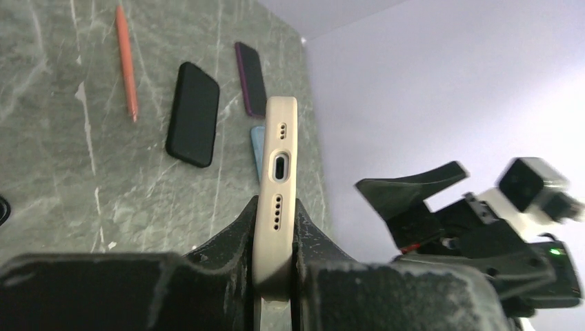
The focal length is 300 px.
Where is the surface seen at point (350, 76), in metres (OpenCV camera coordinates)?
(0.168, -0.257, 0.845)

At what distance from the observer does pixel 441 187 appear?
1.021 ft

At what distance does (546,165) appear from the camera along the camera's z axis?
0.275m

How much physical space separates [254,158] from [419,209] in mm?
328

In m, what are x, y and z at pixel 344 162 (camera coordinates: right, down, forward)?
(0.152, -0.014, 0.862)

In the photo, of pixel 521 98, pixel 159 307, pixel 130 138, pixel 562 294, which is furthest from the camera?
pixel 521 98

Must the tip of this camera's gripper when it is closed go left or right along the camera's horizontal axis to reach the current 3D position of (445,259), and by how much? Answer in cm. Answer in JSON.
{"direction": "right", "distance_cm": 13.8}

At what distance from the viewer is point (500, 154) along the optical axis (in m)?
0.682

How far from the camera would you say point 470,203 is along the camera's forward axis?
0.303 meters

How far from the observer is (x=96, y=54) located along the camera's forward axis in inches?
13.12

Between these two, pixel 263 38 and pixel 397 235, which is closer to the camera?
pixel 397 235

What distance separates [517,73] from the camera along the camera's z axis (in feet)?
2.176

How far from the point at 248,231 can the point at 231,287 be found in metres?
0.038

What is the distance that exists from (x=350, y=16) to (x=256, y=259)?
2.809 ft

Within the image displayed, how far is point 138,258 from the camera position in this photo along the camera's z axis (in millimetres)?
36

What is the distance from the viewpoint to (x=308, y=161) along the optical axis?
0.761 metres

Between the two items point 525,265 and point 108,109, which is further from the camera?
point 108,109

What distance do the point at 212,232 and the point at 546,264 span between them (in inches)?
14.97

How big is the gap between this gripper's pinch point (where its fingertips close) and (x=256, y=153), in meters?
0.421

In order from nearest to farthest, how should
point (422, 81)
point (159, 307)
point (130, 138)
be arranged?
point (159, 307) < point (130, 138) < point (422, 81)

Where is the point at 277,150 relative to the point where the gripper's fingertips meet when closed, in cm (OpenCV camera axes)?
(0.1, -2.3, -4.2)

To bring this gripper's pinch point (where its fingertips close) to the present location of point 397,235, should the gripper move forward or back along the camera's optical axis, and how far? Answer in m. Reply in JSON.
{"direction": "forward", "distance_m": 0.164}

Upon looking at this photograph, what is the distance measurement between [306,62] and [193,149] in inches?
21.74

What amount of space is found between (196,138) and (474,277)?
43.0 cm

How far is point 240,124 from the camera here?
541 millimetres

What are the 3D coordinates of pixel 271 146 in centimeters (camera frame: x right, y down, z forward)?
(-0.7, -0.8, 10.8)

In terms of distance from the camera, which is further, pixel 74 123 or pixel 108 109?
pixel 108 109
